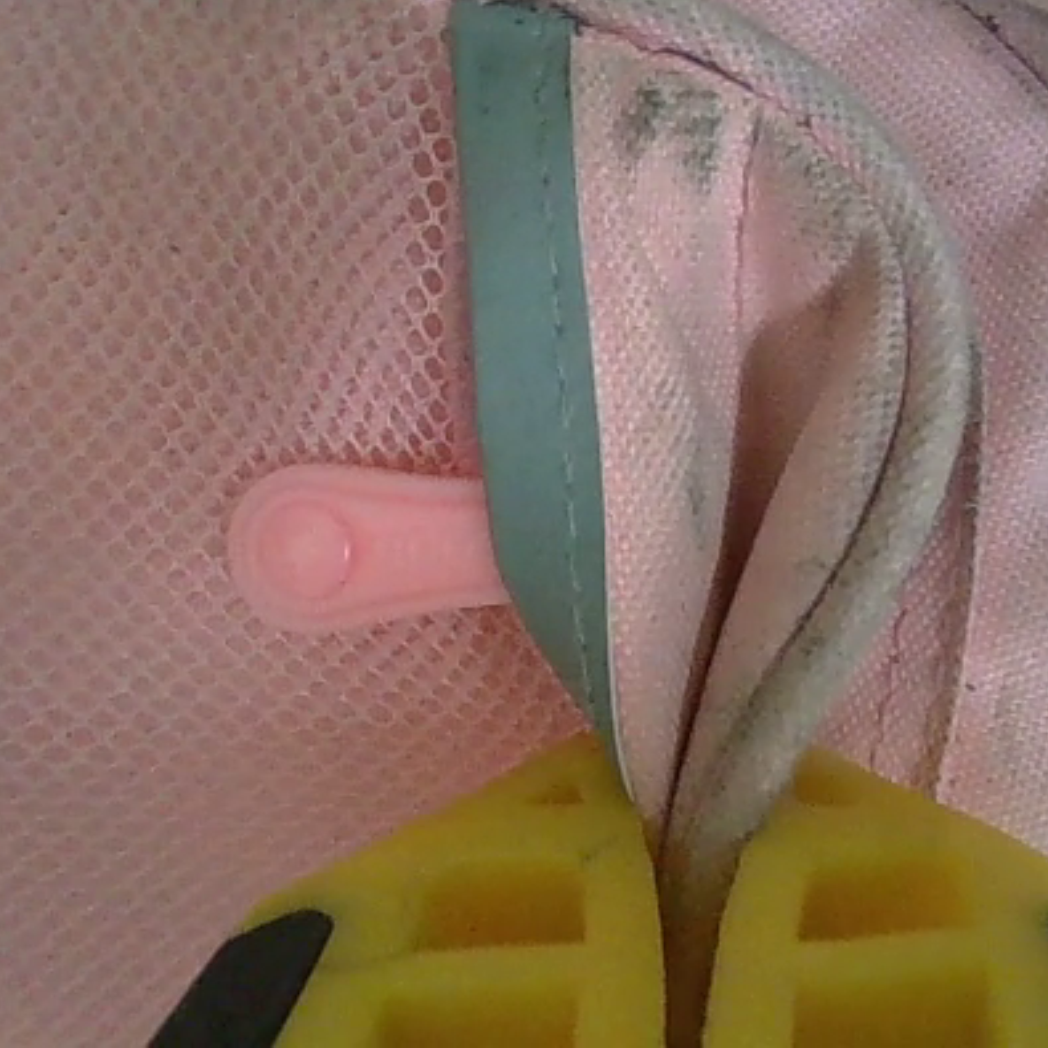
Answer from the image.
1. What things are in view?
Pink mesh, pink fabric, grey-green strip, pink tab, yellow gripper fingers
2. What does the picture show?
A yellow gripper is pinching a fold of worn pink fabric beside a grey-green strip, pink mesh and a pink zipper-pull-like tab.
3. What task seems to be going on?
Gripping a pink fabric item
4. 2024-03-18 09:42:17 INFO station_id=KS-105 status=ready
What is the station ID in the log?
The station ID is KS-105.
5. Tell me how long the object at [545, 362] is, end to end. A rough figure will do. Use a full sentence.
The estimated length of the object at [545, 362] is 2 inches.
